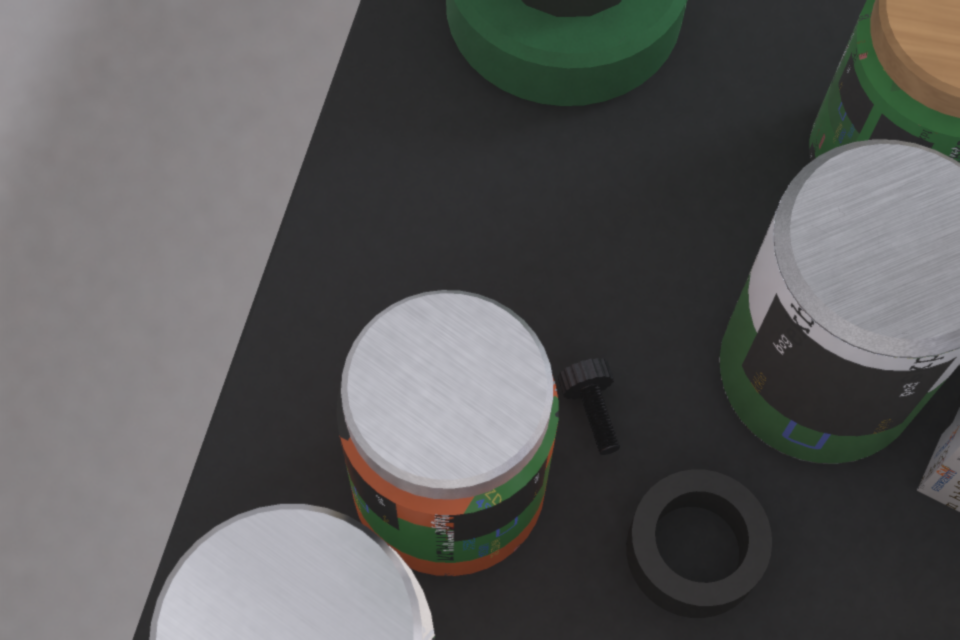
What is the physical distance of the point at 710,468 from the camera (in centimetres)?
52.9

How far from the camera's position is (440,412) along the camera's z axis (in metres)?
0.43

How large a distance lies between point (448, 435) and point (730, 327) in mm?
141

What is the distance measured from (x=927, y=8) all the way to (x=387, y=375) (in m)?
0.22

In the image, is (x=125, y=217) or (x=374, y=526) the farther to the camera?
(x=125, y=217)

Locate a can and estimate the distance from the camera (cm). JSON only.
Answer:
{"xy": [849, 303], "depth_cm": 43.4}

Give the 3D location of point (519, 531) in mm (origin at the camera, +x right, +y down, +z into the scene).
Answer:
(13, 71, 489)

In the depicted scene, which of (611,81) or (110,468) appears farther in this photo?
(110,468)

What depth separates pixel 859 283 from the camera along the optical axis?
1.434ft

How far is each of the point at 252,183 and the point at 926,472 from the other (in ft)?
2.49

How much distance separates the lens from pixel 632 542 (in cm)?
49.8

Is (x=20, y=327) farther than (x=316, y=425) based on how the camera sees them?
Yes

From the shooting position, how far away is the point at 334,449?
1.737ft

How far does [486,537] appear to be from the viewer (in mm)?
468

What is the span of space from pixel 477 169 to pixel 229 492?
15.9 centimetres

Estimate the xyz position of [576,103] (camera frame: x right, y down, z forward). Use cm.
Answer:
(3.8, -8.6, 58.3)

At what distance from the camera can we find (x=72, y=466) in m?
0.92

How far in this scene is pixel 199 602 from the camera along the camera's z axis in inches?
14.07
